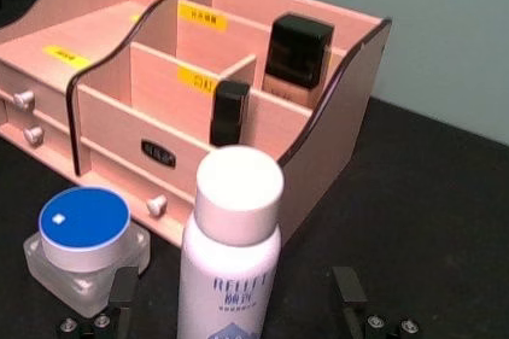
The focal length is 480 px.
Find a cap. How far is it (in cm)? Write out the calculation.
Pixel: (238, 179)
Opposite edges: (235, 245), (242, 146)
Size in pixels = √((242 - 235)² + (245 - 146)²) = 99 px
Physical size ≈ 4.1 cm
Distance = focal length · physical size / size in pixels = 480 · 4.1 / 99 = 19.9 cm
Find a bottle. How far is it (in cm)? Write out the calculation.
Pixel: (230, 249)
Opposite edges: (181, 261), (274, 270)
Size in pixels = √((274 - 181)² + (270 - 261)²) = 93 px
Physical size ≈ 4.0 cm
Distance = focal length · physical size / size in pixels = 480 · 4.0 / 93 = 20.6 cm
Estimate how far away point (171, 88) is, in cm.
36.8
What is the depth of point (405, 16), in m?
0.500
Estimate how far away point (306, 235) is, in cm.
36.0
